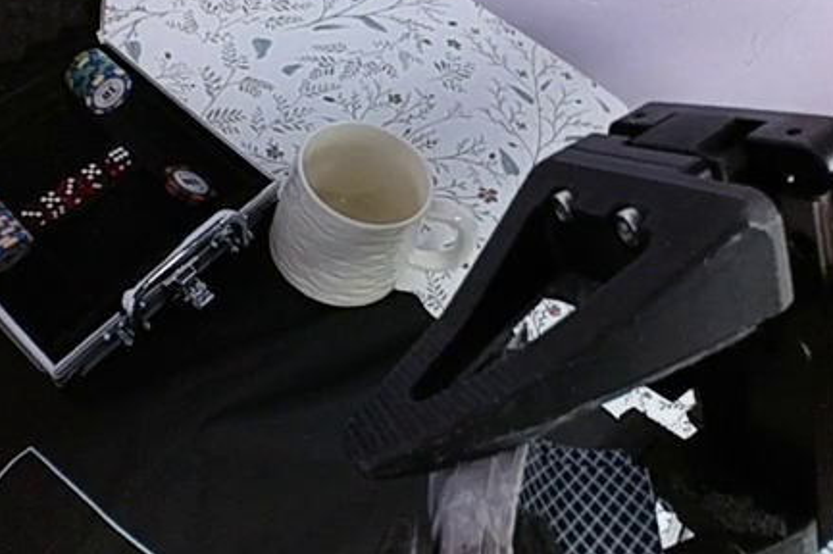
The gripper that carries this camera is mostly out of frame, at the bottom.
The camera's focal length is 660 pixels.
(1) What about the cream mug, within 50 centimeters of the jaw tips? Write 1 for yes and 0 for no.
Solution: 1
